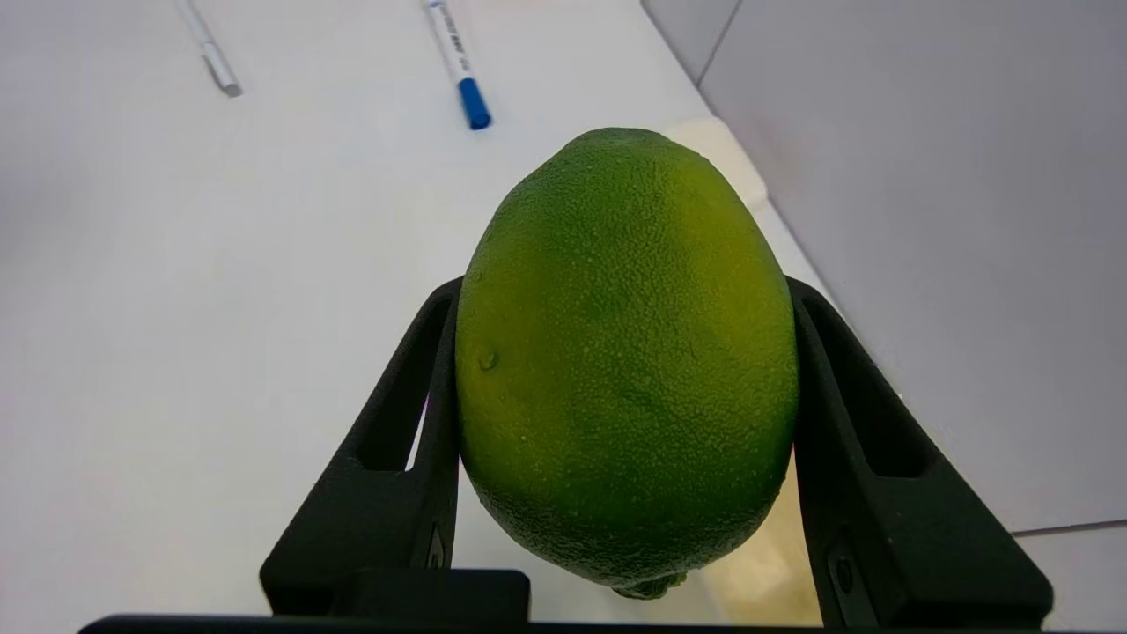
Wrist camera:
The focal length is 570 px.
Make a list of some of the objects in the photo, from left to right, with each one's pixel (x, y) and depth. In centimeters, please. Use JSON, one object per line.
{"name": "white pen", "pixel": [219, 70], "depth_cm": 40.9}
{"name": "white pen", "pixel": [449, 40], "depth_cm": 46.2}
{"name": "beige object", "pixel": [768, 580], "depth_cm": 32.3}

